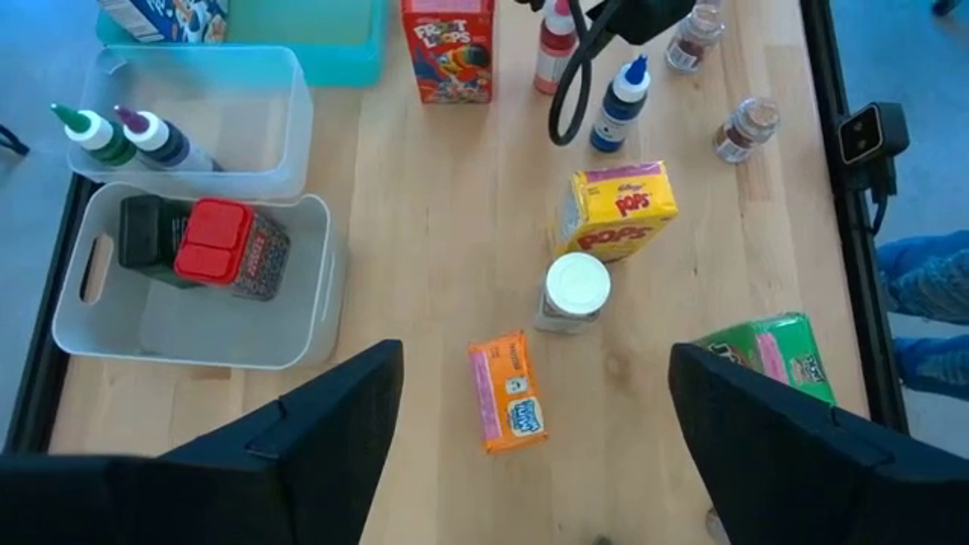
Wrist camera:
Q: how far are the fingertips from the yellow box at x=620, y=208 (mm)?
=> 251 millimeters
